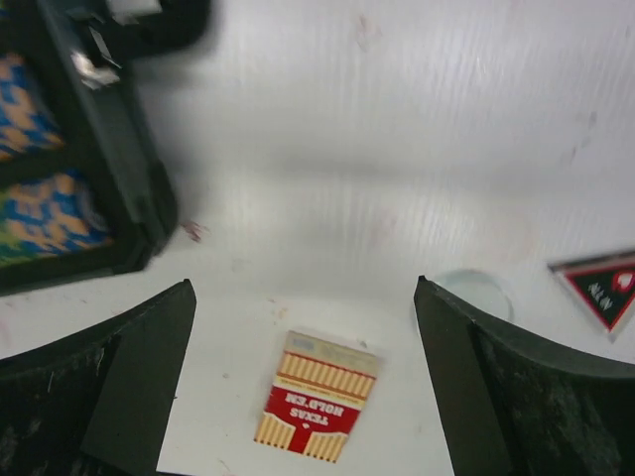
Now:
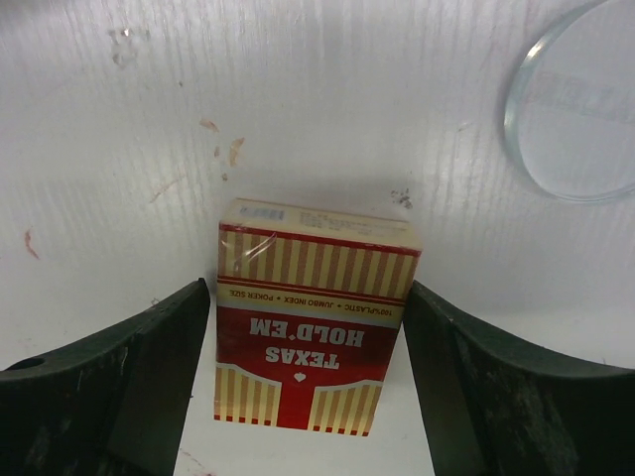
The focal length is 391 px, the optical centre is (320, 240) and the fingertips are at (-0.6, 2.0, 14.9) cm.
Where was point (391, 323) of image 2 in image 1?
[357, 407]
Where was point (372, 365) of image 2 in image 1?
[345, 426]
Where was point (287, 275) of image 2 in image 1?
[311, 377]
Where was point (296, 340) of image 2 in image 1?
[308, 407]
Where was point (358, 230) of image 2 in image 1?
[348, 360]
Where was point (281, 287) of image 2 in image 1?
[306, 381]
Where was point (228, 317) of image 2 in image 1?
[276, 391]
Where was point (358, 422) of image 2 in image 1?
[331, 454]
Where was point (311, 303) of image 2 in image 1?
[319, 391]
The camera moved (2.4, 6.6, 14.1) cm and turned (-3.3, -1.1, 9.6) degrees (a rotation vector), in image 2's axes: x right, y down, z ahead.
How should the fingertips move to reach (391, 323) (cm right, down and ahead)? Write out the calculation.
Match in image 1: (357, 407)
Lens distortion: small
Without the rotation = (357, 407) rotated by (3.3, 1.1, -9.6) degrees = (389, 373)
Shift in y = 373 - 323 = 50 px
Pixels from centre = 373 - 240 = 133 px
Depth = (focal length * move down - pixels from centre * move ahead) / shift = (391 * 6.6 - 133 * 14.1) / 50 = (2580.6 - 1875.3) / 50 = 705.3 / 50 = 14.1 cm
Right of the camera = (x - centre x) * depth / focal length = (391 - 320) * 14.1 / 391 = 2.6 cm
Down from the camera = (y - centre y) * depth / focal length = (323 - 240) * 14.1 / 391 = 3.0 cm
Offset = (right, down, depth) - fingertips = (2.6, 3.0, 14.1) - (-0.6, 2.0, 14.9) = (3.2, 1.0, -0.8) cm
Between the fingers? maybe
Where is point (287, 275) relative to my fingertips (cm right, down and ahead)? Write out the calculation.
Match in image 1: (311, 377)
Lens distortion: small
Without the rotation = (311, 377) rotated by (3.3, 1.1, -9.6) degrees = (339, 351)
Shift in y = 351 - 275 = 76 px
Pixels from centre = 351 - 240 = 111 px
Depth = (focal length * move down - pixels from centre * move ahead) / shift = (391 * 6.6 - 111 * 14.1) / 76 = (2580.6 - 1565.1) / 76 = 1015.5 / 76 = 13.4 cm
Right of the camera = (x - centre x) * depth / focal length = (287 - 320) * 13.4 / 391 = -1.1 cm
Down from the camera = (y - centre y) * depth / focal length = (275 - 240) * 13.4 / 391 = 1.2 cm
Offset = (right, down, depth) - fingertips = (-1.1, 1.2, 13.4) - (-0.6, 2.0, 14.9) = (-0.5, -0.8, -1.5) cm
Between the fingers? maybe
